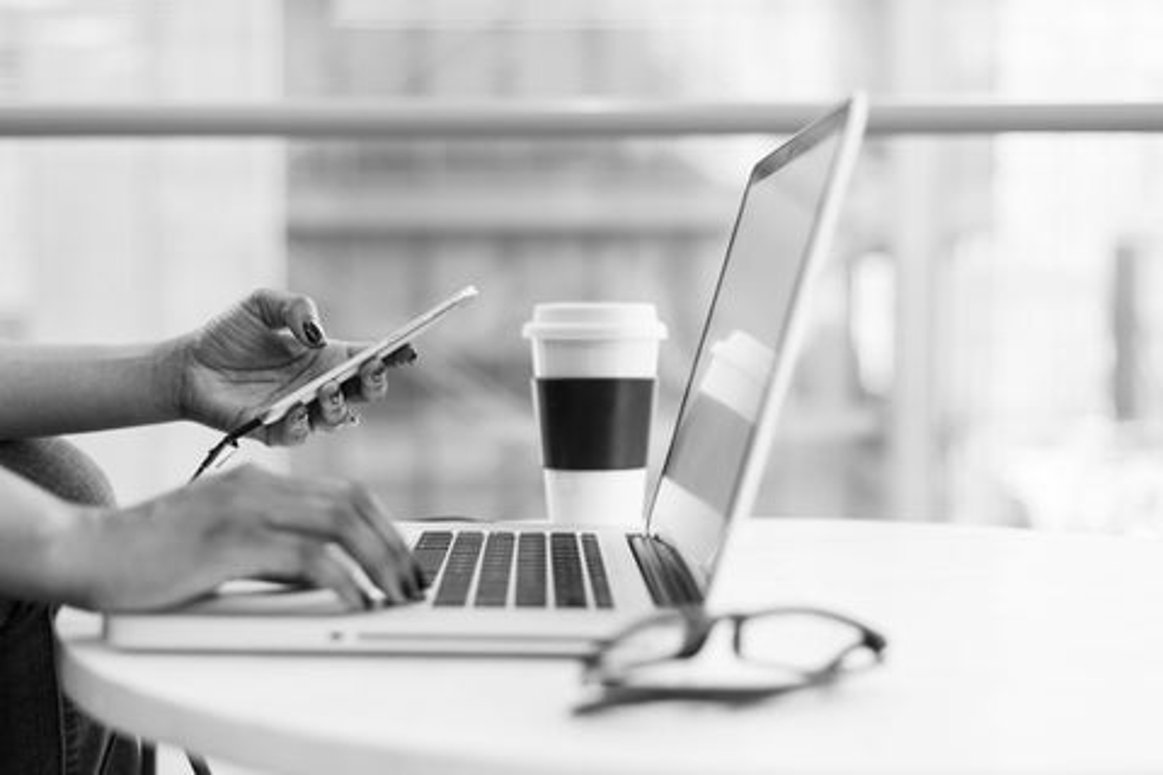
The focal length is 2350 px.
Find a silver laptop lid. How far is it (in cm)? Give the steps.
Location: (754, 337)
Edges: (696, 580), (856, 95)
Apparent size = √((856 − 696)² + (580 − 95)²) = 511 px
Real size ≈ 23.3 cm
Depth = focal length × real size / apparent size = 2350 × 23.3 / 511 = 107.2 cm
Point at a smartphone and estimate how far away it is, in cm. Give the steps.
Location: (367, 354)
Edges: (260, 420), (476, 289)
Apparent size = √((476 − 260)² + (420 − 289)²) = 253 px
Real size ≈ 12.6 cm
Depth = focal length × real size / apparent size = 2350 × 12.6 / 253 = 117.0 cm
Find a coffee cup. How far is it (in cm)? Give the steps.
Location: (594, 408)
Edges: (594, 303), (597, 524)
Apparent size = √((597 − 594)² + (524 − 303)²) = 221 px
Real size ≈ 12.4 cm
Depth = focal length × real size / apparent size = 2350 × 12.4 / 221 = 131.9 cm
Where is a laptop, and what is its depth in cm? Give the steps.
Location: (592, 560)
Edges: (127, 647), (861, 131)
Apparent size = √((861 − 127)² + (647 − 131)²) = 897 px
Real size ≈ 39.3 cm
Depth = focal length × real size / apparent size = 2350 × 39.3 / 897 = 103.0 cm
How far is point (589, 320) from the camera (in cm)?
131.1
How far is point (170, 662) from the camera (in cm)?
92.2
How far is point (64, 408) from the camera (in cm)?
133.3
